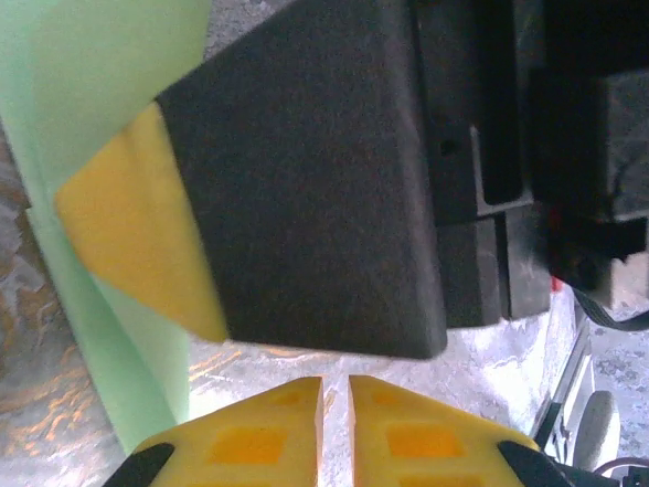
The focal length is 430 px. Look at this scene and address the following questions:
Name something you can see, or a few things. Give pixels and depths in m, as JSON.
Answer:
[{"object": "marbled worktop", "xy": [1, 336], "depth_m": 0.095}, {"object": "paper plane", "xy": [91, 71], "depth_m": 0.108}]

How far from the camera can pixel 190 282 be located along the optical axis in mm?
71

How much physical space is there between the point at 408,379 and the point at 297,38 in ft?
0.673

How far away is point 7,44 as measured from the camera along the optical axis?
0.095 meters

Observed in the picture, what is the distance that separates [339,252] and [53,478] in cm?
9.4

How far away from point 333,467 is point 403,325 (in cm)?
14.2

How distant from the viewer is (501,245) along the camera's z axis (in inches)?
3.04

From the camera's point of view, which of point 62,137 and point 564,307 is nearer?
point 62,137

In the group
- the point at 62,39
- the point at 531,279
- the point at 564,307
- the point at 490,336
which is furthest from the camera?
the point at 564,307

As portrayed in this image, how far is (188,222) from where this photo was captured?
0.068 m

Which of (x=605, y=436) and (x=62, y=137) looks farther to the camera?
(x=605, y=436)

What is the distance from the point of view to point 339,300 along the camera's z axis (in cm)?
6.6

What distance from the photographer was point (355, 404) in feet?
0.247

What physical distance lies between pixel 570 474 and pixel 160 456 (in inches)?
16.77

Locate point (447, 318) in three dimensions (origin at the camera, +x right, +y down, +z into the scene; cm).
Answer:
(2.2, 1.3, 7.7)

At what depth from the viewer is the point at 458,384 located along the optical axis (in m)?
0.277

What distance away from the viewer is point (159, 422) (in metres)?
0.122

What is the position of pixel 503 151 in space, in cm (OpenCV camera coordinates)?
(2.9, -1.5, 6.8)
